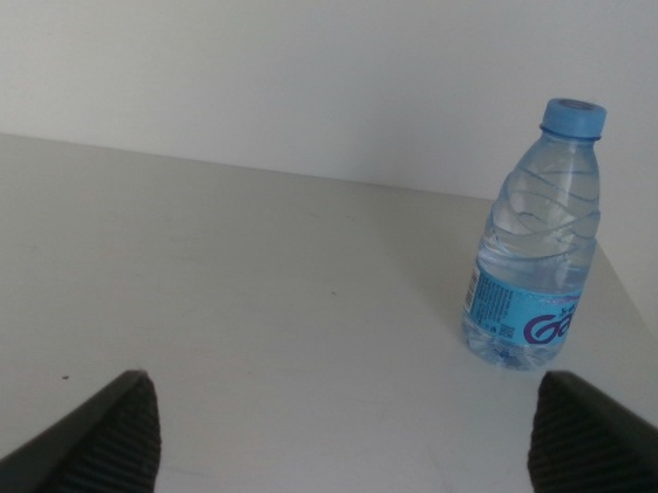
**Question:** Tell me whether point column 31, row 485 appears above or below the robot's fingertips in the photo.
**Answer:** Below

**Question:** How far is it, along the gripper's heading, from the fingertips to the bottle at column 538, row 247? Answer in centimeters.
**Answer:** 22.8 cm

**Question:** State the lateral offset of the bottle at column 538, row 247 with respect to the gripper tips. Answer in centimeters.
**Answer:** Right 11.8 cm

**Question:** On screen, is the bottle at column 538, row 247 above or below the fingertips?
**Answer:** Above

